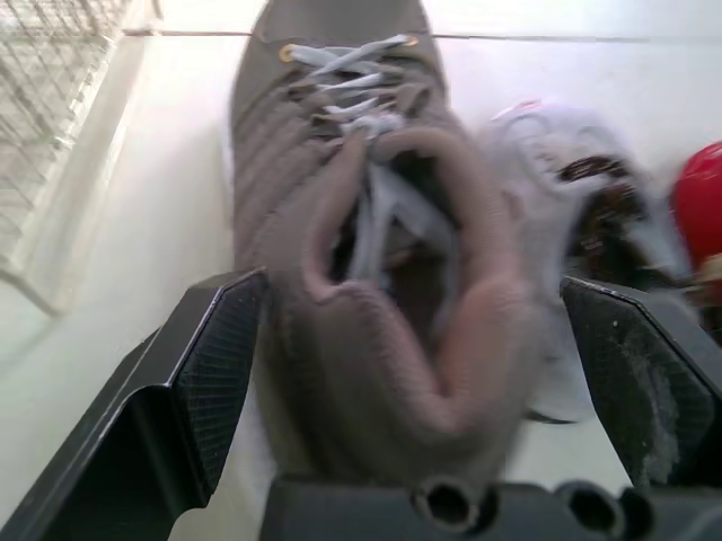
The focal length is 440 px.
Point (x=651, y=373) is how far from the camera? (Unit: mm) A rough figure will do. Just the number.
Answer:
70
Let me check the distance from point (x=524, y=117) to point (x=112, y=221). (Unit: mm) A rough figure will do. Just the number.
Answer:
184
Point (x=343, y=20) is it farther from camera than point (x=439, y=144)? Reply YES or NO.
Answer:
YES.
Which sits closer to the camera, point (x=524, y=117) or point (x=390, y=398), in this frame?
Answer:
point (x=390, y=398)
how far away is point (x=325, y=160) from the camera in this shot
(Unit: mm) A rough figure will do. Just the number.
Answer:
116
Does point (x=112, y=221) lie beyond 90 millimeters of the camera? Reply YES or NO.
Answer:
YES.
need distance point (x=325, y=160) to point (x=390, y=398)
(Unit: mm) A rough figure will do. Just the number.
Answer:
69
